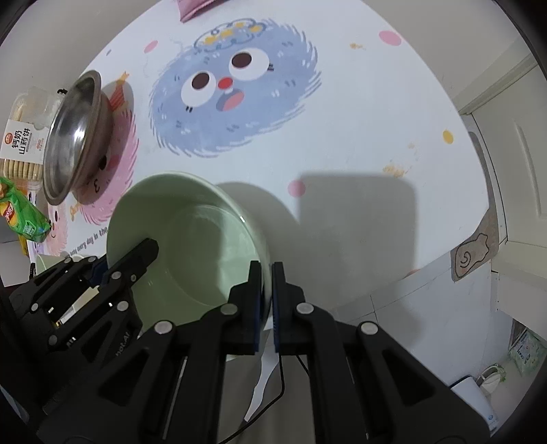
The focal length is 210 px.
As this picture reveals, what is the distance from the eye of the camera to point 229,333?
0.227 feet

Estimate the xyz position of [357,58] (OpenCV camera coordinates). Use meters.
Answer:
(0.085, -0.144, 0.140)

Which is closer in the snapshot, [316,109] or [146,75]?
[316,109]

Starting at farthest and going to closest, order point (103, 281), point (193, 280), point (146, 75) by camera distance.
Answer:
point (146, 75), point (193, 280), point (103, 281)

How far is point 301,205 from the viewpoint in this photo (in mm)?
155

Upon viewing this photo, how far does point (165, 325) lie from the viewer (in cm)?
6.5

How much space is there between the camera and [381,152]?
0.461ft

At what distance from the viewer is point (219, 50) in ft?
0.554

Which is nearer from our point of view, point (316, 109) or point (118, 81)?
point (316, 109)

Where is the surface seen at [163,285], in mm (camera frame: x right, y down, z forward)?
(-83, 58, 152)

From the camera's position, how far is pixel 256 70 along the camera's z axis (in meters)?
0.161

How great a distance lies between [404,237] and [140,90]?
0.320m

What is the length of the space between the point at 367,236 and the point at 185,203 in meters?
0.138

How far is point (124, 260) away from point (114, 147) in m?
0.169

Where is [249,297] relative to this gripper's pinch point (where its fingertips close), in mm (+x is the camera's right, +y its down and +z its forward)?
(-8, 0, -42)

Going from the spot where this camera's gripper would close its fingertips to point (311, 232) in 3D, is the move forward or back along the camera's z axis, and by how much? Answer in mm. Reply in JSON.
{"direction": "forward", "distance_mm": 25}

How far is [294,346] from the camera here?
0.217 feet

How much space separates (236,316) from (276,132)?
136mm

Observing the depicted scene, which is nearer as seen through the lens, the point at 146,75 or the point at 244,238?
the point at 244,238

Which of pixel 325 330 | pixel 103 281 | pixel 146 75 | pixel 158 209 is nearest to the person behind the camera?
pixel 325 330

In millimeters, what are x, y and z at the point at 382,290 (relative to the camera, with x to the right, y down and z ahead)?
(94, 61, 142)

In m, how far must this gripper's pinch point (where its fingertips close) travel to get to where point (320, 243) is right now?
0.049

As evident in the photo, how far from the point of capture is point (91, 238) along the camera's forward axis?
216 millimetres

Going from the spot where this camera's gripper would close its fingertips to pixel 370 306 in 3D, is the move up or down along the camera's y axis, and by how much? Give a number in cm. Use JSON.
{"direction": "down", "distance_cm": 3.9}

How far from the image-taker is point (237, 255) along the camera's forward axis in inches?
5.93

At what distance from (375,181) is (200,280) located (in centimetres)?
15.8

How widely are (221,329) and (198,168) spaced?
14.1 centimetres
